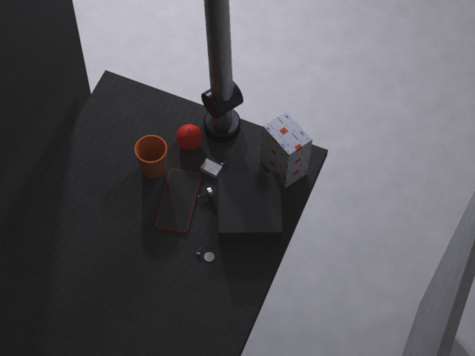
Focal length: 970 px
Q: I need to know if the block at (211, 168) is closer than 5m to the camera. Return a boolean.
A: True
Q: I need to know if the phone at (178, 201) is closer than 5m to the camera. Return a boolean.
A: True
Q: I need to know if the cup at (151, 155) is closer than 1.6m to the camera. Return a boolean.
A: False
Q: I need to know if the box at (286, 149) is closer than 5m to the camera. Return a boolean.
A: True
